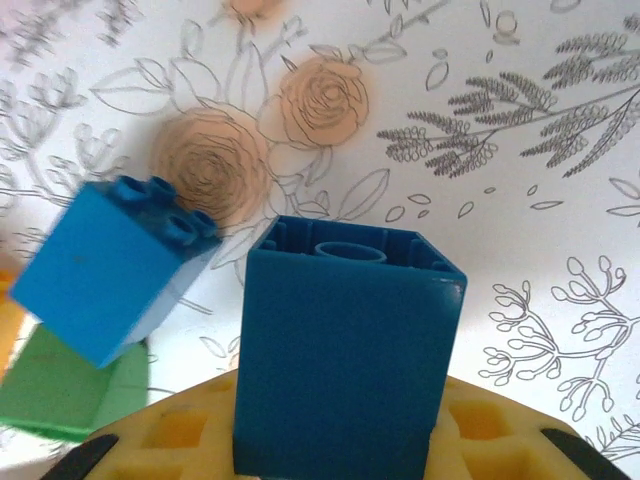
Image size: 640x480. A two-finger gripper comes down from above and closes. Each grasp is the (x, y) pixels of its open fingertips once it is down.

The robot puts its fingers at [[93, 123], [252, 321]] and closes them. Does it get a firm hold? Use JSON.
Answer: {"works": true}

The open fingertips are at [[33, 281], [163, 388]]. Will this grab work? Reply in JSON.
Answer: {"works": false, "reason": "blocked"}

